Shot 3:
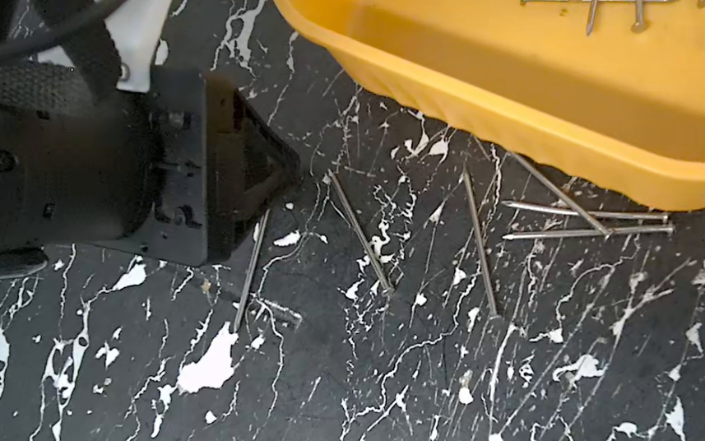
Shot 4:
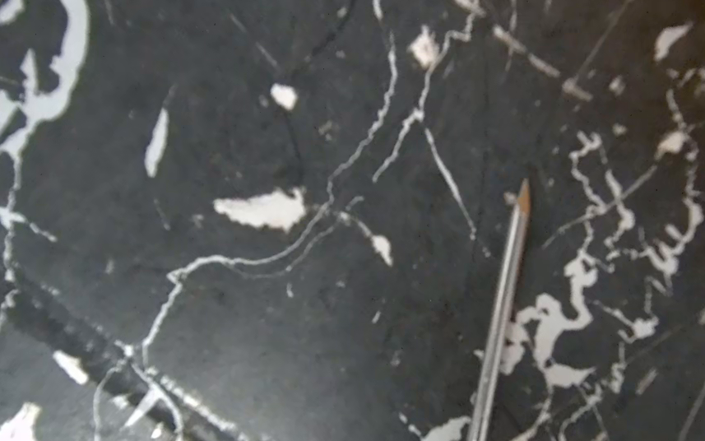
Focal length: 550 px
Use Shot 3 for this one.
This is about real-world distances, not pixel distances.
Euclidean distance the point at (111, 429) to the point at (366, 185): 18.7 cm
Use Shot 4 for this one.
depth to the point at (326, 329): 9.7 cm
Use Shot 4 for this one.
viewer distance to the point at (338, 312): 9.7 cm
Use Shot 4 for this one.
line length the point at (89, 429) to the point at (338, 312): 4.9 cm
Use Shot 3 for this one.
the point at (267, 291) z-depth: 30.3 cm
